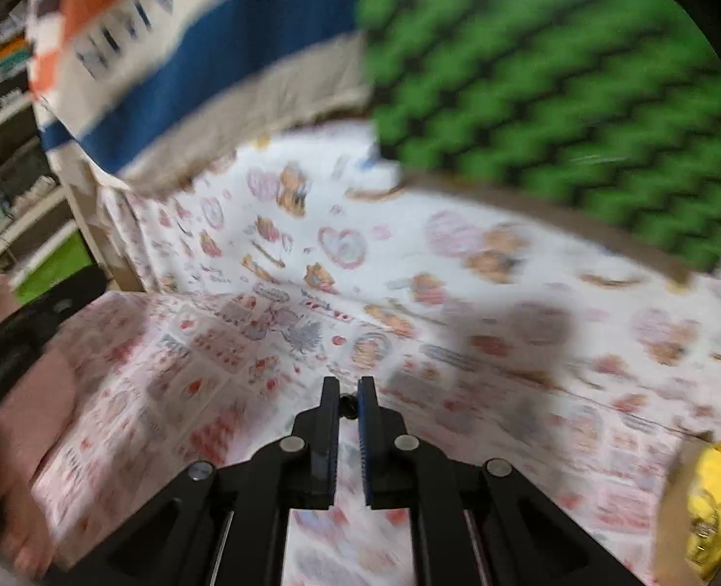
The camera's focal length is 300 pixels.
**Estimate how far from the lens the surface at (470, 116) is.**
92mm

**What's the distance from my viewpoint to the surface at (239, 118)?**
169mm

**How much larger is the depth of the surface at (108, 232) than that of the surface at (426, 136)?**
306mm

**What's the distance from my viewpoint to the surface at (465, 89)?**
85mm

